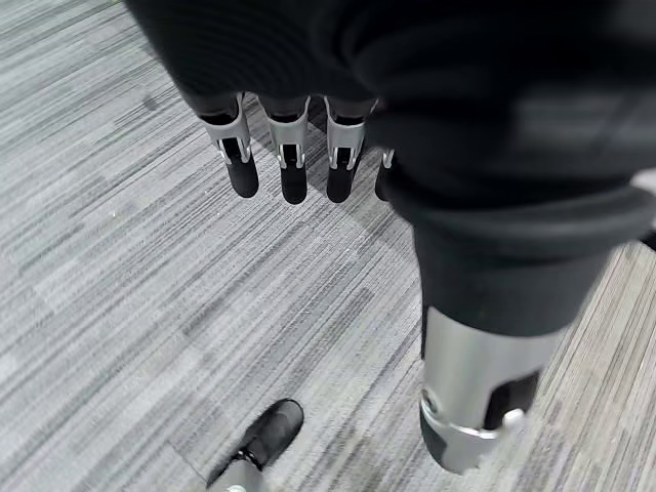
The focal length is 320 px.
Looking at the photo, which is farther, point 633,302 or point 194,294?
point 633,302

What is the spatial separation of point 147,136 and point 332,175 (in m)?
0.77

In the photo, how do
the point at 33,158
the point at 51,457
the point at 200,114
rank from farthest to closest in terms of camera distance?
the point at 33,158 → the point at 51,457 → the point at 200,114

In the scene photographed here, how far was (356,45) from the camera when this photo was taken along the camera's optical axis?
0.05 metres

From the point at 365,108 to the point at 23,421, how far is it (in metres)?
0.73

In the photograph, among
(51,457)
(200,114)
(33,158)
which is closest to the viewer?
(200,114)

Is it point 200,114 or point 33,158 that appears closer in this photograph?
point 200,114

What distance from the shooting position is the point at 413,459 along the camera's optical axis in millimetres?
580

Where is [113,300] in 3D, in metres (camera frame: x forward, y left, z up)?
(0.607, 0.417, -0.068)

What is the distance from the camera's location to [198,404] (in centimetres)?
56.5

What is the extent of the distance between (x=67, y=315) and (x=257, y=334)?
0.34 meters

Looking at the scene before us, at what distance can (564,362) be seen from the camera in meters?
0.69

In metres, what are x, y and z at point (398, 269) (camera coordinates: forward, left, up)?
(0.712, -0.141, -0.010)

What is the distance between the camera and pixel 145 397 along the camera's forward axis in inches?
21.94

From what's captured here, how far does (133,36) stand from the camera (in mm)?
892

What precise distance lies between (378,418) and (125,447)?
43.0cm

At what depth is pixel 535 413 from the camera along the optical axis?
0.64m

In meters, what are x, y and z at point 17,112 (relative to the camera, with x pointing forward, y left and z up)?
(0.756, 0.755, 0.364)

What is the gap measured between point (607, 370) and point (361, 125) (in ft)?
2.79

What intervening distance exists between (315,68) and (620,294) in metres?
0.98

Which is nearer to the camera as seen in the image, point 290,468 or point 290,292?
point 290,468

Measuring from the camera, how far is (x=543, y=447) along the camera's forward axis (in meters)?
0.62

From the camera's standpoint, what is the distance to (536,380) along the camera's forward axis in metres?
0.06
